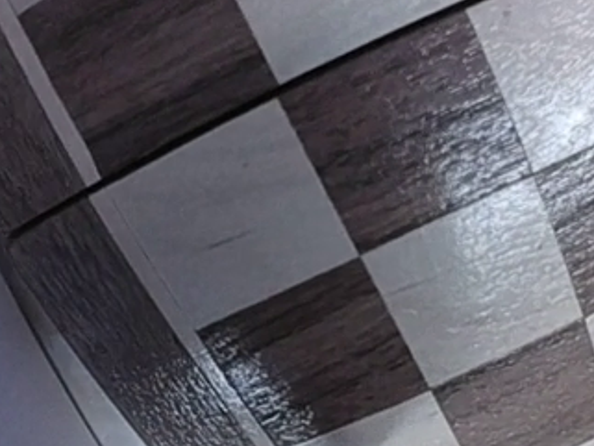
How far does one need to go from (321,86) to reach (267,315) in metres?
0.04

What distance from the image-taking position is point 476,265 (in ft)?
0.34

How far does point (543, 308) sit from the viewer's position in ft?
0.35

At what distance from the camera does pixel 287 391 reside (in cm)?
11.4

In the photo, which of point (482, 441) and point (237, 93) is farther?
point (482, 441)

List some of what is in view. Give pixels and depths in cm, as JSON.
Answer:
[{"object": "checked wooden board", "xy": [487, 152], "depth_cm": 9.8}]

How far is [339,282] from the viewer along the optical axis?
0.348ft

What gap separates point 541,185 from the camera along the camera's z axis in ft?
0.33

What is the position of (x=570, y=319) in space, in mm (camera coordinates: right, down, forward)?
(48, 17, 108)

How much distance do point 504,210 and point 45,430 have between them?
10.1 cm

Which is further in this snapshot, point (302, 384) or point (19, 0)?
point (302, 384)

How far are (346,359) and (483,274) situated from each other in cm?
2.8

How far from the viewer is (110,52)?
0.09 meters

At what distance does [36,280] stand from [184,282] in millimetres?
26

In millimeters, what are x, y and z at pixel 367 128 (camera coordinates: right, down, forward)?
(10, -14, 97)

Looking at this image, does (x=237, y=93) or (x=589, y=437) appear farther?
(x=589, y=437)

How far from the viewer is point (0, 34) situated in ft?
0.30

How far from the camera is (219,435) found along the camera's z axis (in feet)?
0.39
